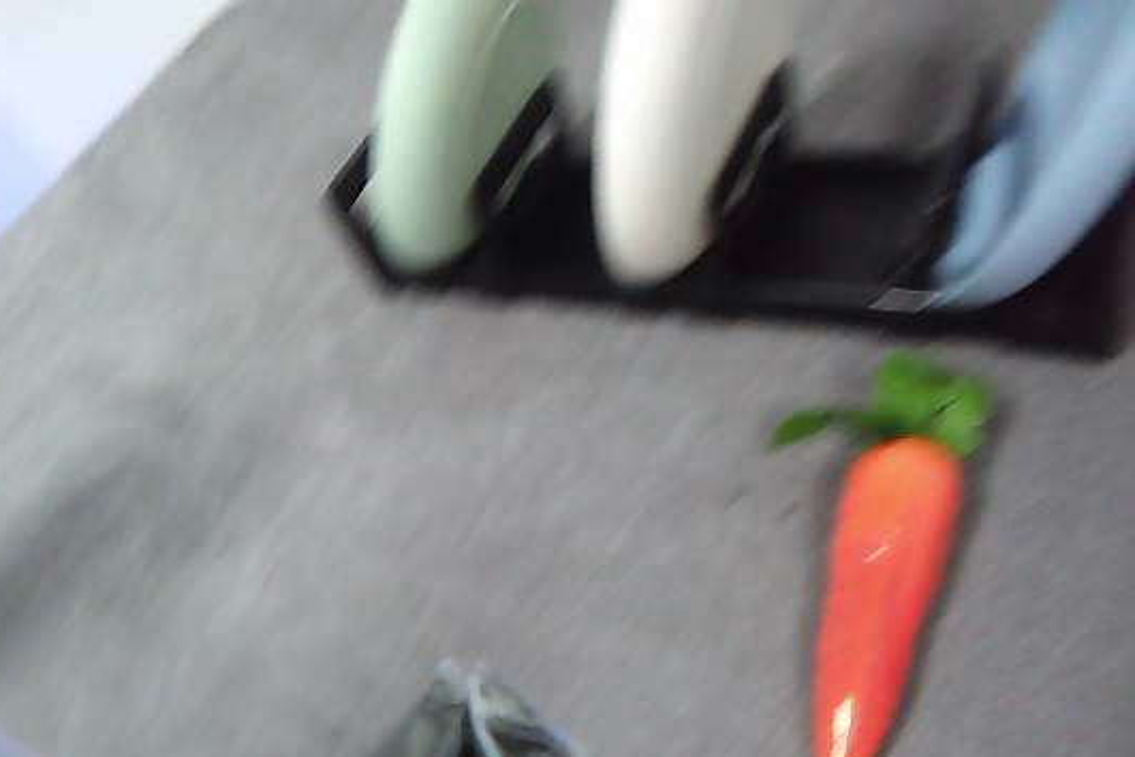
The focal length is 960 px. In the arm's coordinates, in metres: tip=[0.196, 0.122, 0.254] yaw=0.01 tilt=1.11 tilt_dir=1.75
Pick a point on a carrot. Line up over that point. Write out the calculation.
Carrot: at (924, 422)
Spot straight below the gripper: below the picture
Gap right in the picture ≈ 0.125 m
Gap up in the picture ≈ 0.212 m
Picture right, in the arm's axes = (cos(yaw), sin(yaw)) = (cos(0.01), sin(0.01)) = (1.000, 0.010)
Picture up, in the arm's axes = (-sin(yaw), cos(yaw)) = (-0.010, 1.000)
Move = gap right * picture right + gap up * picture up = 0.125 * (1.000, 0.010) + 0.212 * (-0.010, 1.000) = (0.123, 0.213) m
Target = tip + move = (0.196, 0.122) + (0.123, 0.213) = (0.319, 0.335) m
Length of the move = sqrt(0.123^2 + 0.213^2) = 0.246 m
Lined up before the move (within 0.02 m)? 0.246 >= 0.02, so no
